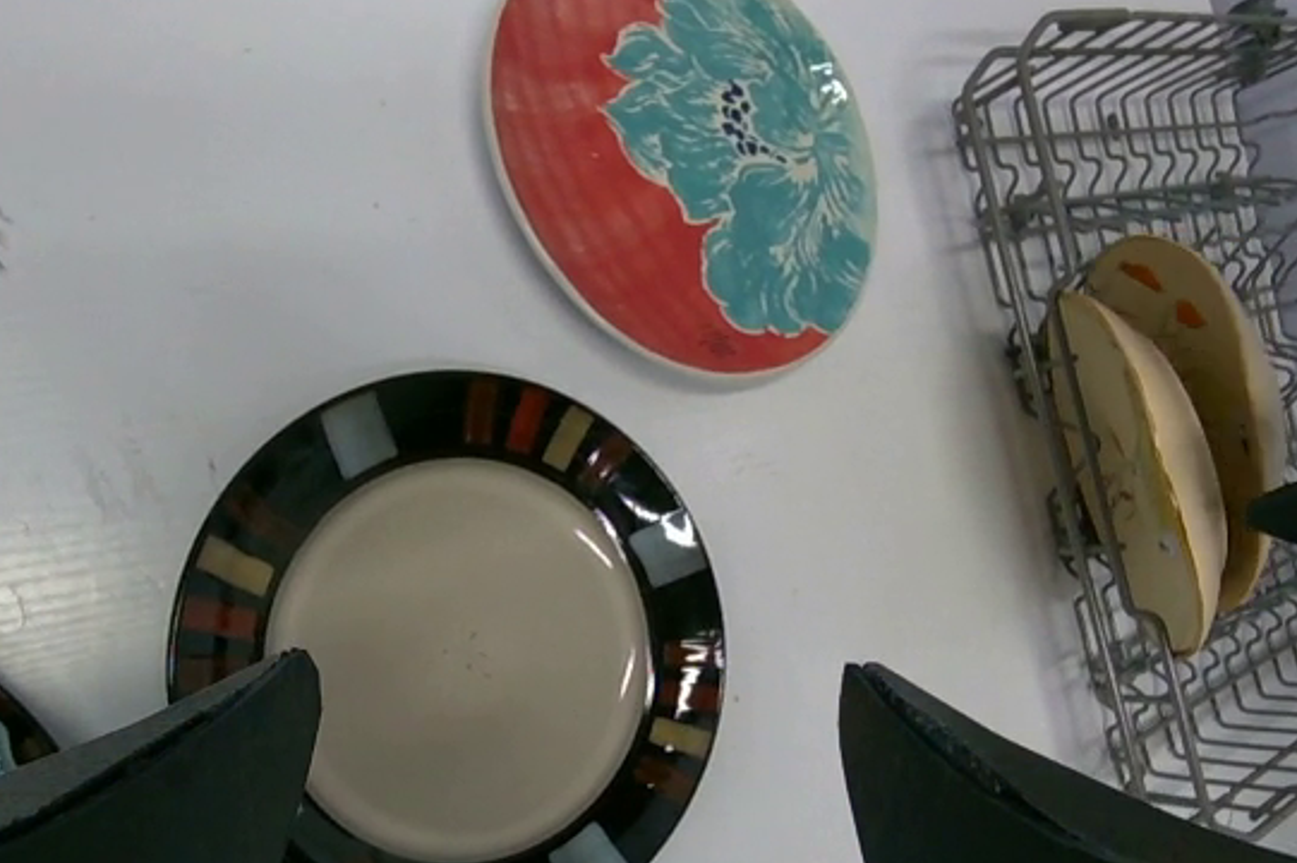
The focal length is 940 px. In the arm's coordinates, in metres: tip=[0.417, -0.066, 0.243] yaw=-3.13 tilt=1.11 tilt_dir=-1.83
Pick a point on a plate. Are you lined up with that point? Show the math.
Plate: at (677, 137)
Spot straight below the gripper: (306, 691)
Gap right in the picture ≈ 0.151 m
Gap up in the picture ≈ 0.265 m
Picture right, in the arm's axes = (cos(yaw), sin(yaw)) = (cos(-3.13), sin(-3.13)) = (-1.000, -0.012)
Picture up, in the arm's axes = (-sin(yaw), cos(yaw)) = (0.012, -1.000)
Move = gap right × picture right + gap up × picture up = 0.151 × (-1.000, -0.012) + 0.265 × (0.012, -1.000) = (-0.148, -0.267) m
Target = tip + move = (0.417, -0.066) + (-0.148, -0.267) = (0.269, -0.333) m
Length of the move = √((-0.148)² + (-0.267)²) = 0.305 m
Lined up (within 0.02 m)? 0.305 ≥ 0.02, so no
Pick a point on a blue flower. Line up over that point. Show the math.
Blue flower: at (730, 113)
Spot straight below the gripper: (306, 691)
Gap right in the picture ≈ 0.181 m
Gap up in the picture ≈ 0.287 m
Picture right, in the arm's axes = (cos(yaw), sin(yaw)) = (cos(-3.13), sin(-3.13)) = (-1.000, -0.012)
Picture up, in the arm's axes = (-sin(yaw), cos(yaw)) = (0.012, -1.000)
Move = gap right × picture right + gap up × picture up = 0.181 × (-1.000, -0.012) + 0.287 × (0.012, -1.000) = (-0.178, -0.289) m
Target = tip + move = (0.417, -0.066) + (-0.178, -0.289) = (0.239, -0.355) m
Length of the move = √((-0.178)² + (-0.289)²) = 0.339 m
Lined up before moving (within 0.02 m)? 0.339 ≥ 0.02, so no
